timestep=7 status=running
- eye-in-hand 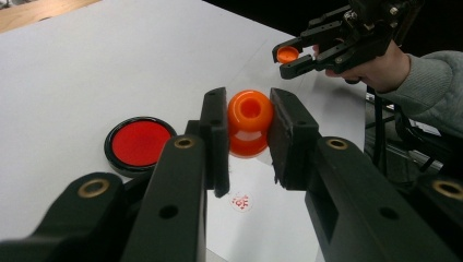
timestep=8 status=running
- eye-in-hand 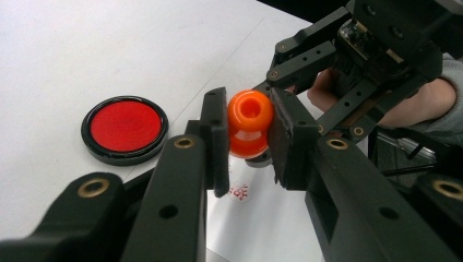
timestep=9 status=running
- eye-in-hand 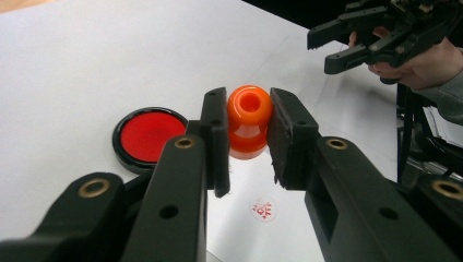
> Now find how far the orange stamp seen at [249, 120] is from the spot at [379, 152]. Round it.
Looks like 9 in.
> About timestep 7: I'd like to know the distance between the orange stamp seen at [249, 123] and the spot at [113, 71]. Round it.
11 in
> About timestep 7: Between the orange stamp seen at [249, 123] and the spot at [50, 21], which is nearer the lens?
The orange stamp seen at [249, 123].
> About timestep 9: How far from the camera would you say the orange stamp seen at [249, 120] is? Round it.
Approximately 4 in.
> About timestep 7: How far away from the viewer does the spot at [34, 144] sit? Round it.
Looks like 9 in.
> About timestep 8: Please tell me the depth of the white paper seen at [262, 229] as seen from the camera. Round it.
7 in, roughly.
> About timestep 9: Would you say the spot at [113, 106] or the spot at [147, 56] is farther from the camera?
The spot at [147, 56] is farther.
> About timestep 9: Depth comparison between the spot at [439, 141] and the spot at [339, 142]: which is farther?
My answer is the spot at [439, 141].
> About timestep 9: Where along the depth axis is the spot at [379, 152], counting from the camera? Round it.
11 in from the camera.
